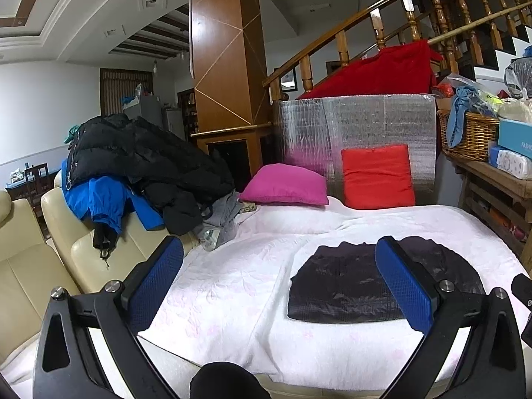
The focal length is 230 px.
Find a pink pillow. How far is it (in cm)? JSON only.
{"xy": [277, 182], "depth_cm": 98.5}
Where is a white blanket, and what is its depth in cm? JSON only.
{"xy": [223, 309], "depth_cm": 50.4}
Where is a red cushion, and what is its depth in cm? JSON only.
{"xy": [378, 179], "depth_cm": 111.4}
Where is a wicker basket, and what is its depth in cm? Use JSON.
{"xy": [468, 150], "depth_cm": 74.5}
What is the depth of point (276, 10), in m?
2.86
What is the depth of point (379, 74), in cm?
112.9
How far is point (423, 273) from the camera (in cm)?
7.4
